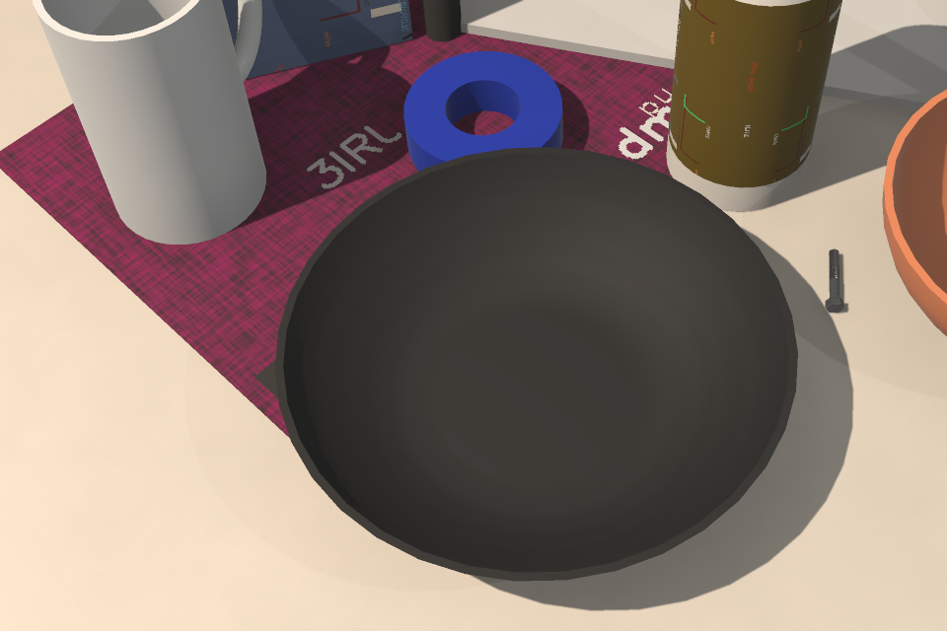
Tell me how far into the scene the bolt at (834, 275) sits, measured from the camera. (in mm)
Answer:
549 mm
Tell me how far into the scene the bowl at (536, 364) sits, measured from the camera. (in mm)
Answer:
532 mm
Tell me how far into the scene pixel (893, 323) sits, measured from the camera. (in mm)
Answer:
540 mm
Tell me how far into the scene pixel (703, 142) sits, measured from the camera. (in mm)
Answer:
551 mm
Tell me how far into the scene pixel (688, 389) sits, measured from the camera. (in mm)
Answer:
518 mm
